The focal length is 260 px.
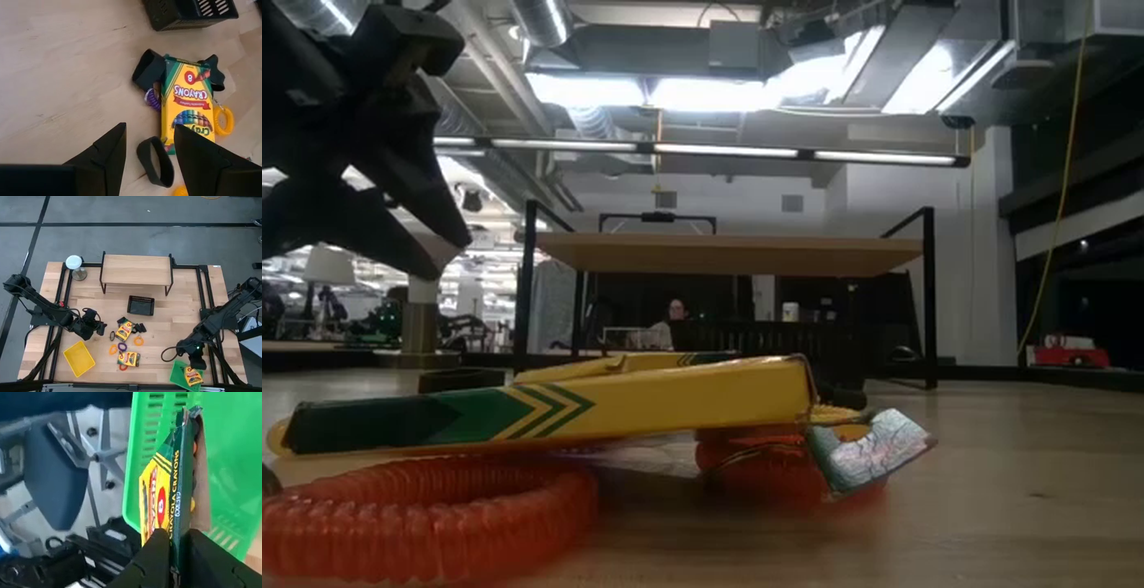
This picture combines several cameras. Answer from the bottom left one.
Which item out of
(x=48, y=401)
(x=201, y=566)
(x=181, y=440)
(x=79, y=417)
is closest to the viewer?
(x=201, y=566)

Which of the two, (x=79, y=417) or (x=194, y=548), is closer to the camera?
(x=194, y=548)

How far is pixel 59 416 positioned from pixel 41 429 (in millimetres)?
99

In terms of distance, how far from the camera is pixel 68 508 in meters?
1.25

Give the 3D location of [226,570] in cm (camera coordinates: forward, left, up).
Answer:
(6.7, -2.5, -2.2)

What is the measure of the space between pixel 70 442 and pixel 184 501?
117.0 centimetres

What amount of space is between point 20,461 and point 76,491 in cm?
48.3

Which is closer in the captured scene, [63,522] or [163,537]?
[163,537]

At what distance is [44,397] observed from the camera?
628 mm

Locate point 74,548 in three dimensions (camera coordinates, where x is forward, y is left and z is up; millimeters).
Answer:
(455, 96, -100)

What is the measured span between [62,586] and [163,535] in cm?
37.9

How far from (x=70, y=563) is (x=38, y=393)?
1.305 feet

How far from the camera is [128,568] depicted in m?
0.07

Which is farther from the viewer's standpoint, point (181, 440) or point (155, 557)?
point (181, 440)

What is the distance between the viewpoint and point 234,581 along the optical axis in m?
0.06

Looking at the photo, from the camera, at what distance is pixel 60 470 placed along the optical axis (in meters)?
1.15

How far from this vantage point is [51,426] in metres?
1.21

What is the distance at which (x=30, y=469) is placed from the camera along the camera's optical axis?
54.85 inches

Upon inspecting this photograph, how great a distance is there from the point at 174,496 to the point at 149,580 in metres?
0.04

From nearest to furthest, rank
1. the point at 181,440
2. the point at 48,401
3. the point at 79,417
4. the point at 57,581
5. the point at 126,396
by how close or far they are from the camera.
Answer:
the point at 181,440
the point at 57,581
the point at 48,401
the point at 126,396
the point at 79,417

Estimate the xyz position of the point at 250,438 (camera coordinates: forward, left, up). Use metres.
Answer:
(0.207, -0.099, 0.042)

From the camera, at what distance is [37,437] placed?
1.22 m

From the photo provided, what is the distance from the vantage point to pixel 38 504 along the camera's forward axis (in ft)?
4.78
